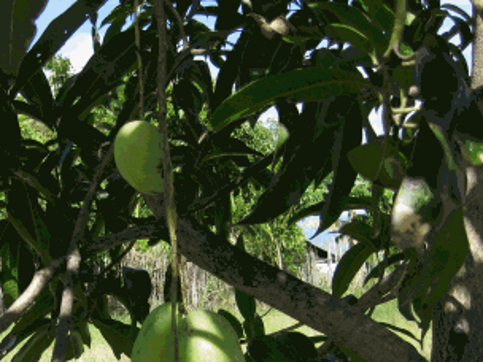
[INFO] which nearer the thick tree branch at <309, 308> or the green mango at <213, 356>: the green mango
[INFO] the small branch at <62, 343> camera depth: 4.3 feet
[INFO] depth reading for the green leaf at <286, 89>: 3.9 feet
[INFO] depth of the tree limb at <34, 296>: 4.7 feet
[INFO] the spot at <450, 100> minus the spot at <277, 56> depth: -1.7 feet
